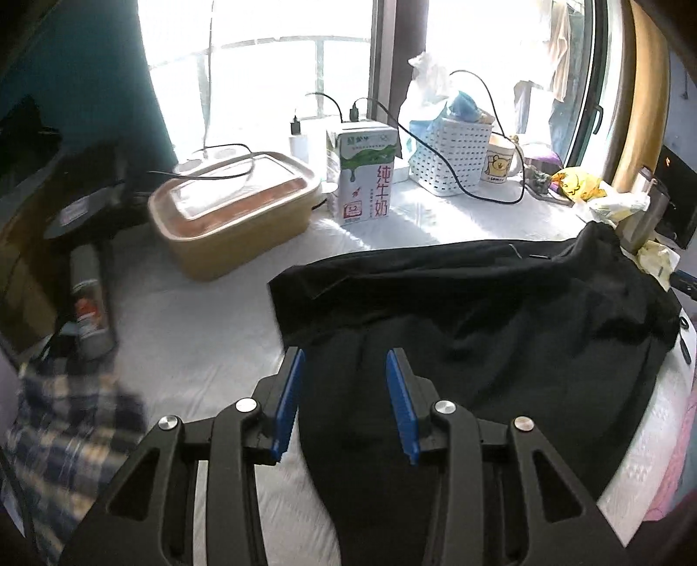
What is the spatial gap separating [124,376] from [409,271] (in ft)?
0.806

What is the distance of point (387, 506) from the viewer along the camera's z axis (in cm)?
10.7

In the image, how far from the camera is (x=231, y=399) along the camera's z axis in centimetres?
15.1

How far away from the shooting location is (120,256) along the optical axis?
0.234m

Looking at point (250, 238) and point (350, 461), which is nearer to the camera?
point (350, 461)

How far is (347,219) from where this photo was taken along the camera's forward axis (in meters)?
0.281

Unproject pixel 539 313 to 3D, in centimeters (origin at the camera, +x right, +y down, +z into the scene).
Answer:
(17.6, 2.2, 19.6)

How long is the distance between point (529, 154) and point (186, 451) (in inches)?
27.72

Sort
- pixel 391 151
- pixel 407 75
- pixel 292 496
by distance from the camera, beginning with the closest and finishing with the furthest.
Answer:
pixel 292 496 → pixel 391 151 → pixel 407 75

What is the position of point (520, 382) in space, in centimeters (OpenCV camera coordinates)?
(12.6, 6.7, 15.6)

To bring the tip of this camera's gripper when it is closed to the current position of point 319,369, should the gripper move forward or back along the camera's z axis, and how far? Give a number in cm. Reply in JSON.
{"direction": "forward", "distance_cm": 3.5}

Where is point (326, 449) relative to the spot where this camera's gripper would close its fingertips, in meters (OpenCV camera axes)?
(-0.010, 0.056, 0.001)

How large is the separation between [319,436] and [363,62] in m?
0.508

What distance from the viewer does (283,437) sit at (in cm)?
7.4

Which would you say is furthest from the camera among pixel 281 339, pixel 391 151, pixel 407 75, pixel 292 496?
pixel 407 75

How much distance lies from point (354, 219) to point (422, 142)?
0.443 feet

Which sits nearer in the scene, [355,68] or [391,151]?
[391,151]

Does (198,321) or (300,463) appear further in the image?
(198,321)

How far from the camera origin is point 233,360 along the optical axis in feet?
0.561

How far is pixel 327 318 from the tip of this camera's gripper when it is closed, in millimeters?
66

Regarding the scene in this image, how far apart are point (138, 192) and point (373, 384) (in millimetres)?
267

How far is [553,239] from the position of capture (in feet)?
0.937

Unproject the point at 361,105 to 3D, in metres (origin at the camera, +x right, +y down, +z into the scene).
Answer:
(0.027, -0.325, 0.390)

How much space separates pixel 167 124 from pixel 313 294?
0.260 metres

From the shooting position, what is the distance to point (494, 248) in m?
0.240

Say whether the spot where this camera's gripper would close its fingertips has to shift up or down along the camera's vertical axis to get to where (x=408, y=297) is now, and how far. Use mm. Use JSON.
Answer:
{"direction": "up", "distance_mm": 29}

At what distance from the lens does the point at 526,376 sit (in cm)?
15.9
